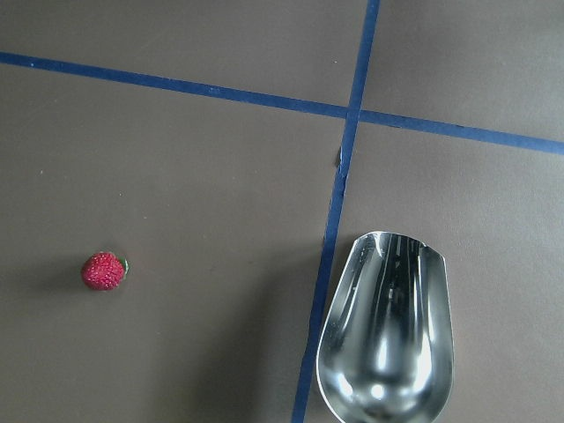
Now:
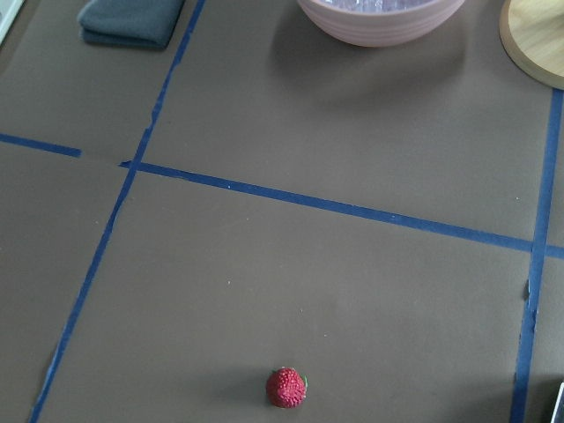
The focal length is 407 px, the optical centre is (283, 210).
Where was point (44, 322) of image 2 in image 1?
out of view
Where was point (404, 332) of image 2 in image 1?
[222, 207]
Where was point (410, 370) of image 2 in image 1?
[228, 243]
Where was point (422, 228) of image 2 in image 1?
[241, 100]
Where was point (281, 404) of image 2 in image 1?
[93, 286]
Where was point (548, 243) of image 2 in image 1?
[362, 108]
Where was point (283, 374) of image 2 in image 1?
[95, 259]
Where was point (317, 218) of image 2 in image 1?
[132, 96]
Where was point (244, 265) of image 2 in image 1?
[56, 152]
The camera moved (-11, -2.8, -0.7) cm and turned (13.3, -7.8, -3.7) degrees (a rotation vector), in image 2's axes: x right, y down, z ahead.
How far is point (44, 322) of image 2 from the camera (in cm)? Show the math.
In image 1: out of view, so can't triangulate
Estimated depth: about 40.7 cm
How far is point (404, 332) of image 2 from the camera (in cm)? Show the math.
In image 1: (222, 207)
Lens distortion: small
Without the rotation = (222, 207) rotated by (-13.3, 7.8, 3.7) degrees = (274, 300)
Parallax in x = 274 - 404 = -130 px
Pixels from centre = 274 - 283 = -9 px
Depth = (focal length * move right - pixels from centre * move ahead) / parallax = (407 * (-11) - (-9) * (-0.7)) / (-130) = (-4477 - 6.3) / (-130) = -4483.3 / (-130) = 34.5 cm
